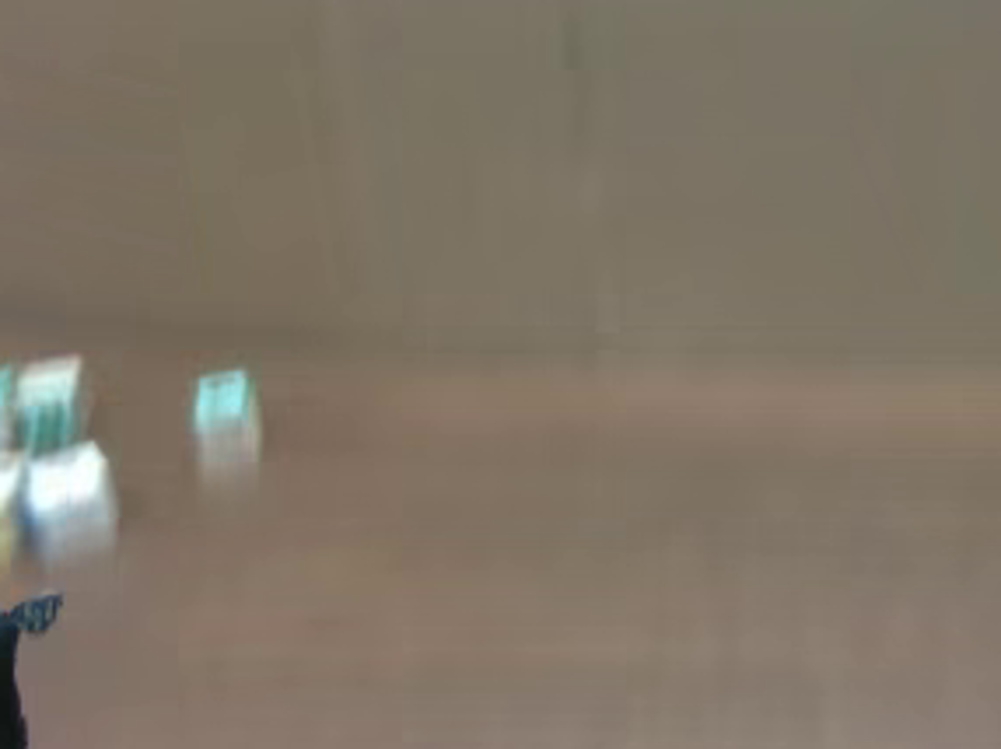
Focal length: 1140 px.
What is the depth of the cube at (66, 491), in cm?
51.4
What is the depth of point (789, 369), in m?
0.637
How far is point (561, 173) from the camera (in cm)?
63.6
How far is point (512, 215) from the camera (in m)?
0.653
